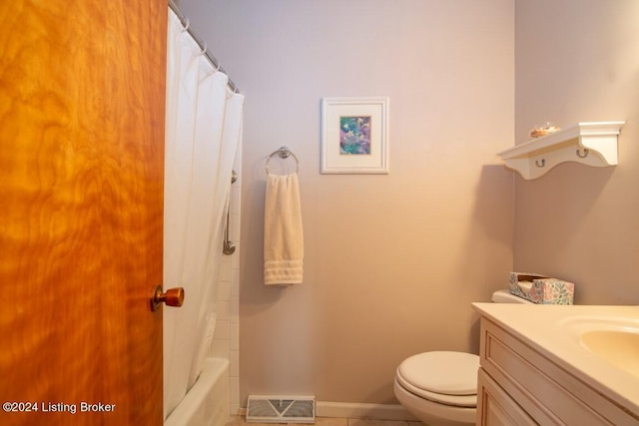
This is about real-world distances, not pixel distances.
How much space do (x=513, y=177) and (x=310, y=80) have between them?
128 cm

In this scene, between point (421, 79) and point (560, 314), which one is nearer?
point (560, 314)

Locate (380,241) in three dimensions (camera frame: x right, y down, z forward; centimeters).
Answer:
(35, 17, 151)

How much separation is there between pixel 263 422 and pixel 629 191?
1881mm

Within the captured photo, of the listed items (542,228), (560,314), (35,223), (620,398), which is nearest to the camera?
(35,223)

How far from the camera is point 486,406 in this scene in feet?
2.59

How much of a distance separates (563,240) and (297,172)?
4.29 ft

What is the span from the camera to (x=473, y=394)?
1.00 metres

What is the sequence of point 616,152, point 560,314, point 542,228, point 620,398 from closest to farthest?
point 620,398, point 560,314, point 616,152, point 542,228

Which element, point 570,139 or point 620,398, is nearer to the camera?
point 620,398

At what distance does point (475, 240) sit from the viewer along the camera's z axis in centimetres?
148

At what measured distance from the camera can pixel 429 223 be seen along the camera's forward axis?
150cm

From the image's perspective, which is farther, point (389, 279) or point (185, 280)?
point (389, 279)

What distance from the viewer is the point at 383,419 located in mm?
1461

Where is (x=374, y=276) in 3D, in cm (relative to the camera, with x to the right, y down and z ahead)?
(32, 37, 151)

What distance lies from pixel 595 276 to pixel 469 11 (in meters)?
1.47

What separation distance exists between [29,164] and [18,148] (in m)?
0.02

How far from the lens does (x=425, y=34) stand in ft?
4.87

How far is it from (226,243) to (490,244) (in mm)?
1491

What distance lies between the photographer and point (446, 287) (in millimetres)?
1485

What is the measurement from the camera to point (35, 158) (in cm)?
34

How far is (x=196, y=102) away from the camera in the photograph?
3.36ft

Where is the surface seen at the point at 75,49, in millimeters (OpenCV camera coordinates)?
(-369, -247, 396)
